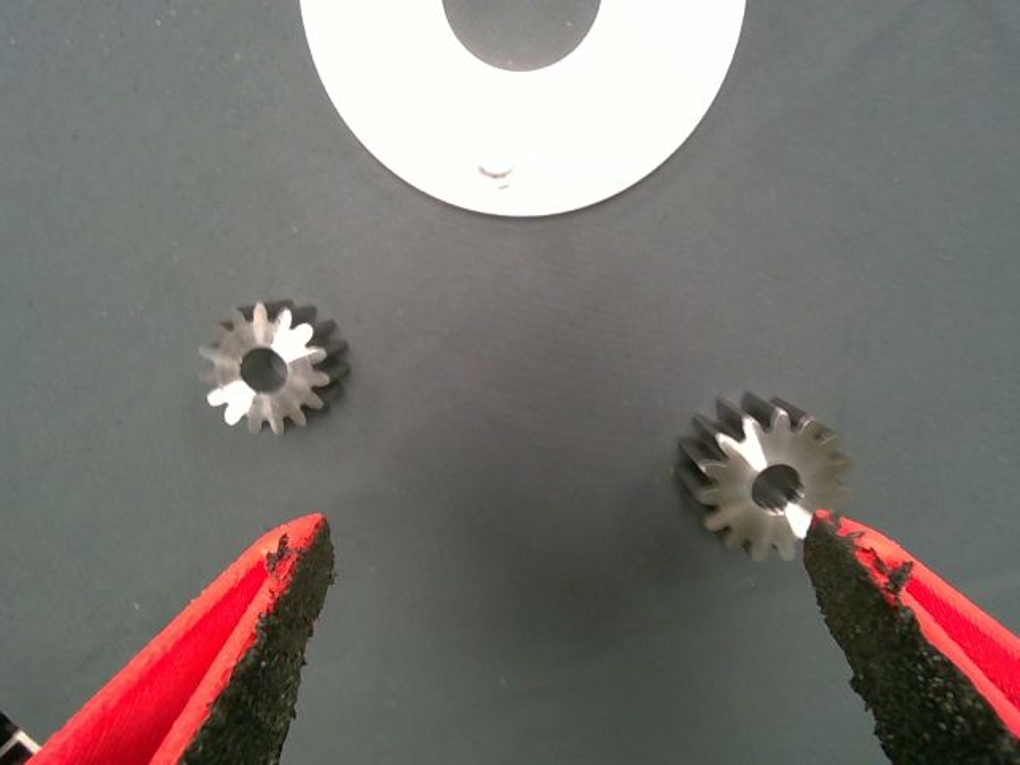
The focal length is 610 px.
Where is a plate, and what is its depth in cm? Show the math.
Position in the image: (668, 128)
Edges: (337, 108), (708, 108)
Apparent size = 708 - 337 = 371 px
Actual size ≈ 11.9 cm
Distance = focal length * actual size / apparent size = 610 * 11.9 / 371 = 19.6 cm
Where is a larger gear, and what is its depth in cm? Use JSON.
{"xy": [765, 475], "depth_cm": 20.8}
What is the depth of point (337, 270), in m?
0.208
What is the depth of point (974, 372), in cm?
21.6
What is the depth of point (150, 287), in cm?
20.9
